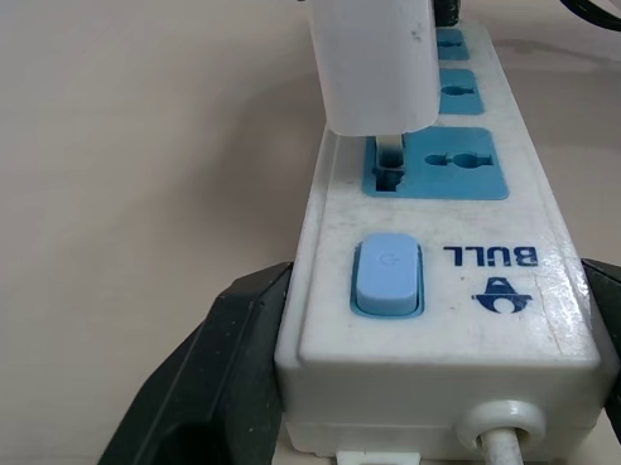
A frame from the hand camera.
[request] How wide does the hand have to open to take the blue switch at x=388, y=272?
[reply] 1.2 centimetres.
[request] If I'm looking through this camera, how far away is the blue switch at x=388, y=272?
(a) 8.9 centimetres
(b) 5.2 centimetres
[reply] a
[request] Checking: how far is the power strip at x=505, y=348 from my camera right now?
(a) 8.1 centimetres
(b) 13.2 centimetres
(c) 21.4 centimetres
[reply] a
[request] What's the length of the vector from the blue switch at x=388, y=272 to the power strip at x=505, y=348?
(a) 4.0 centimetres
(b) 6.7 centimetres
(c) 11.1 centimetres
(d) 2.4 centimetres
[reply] d
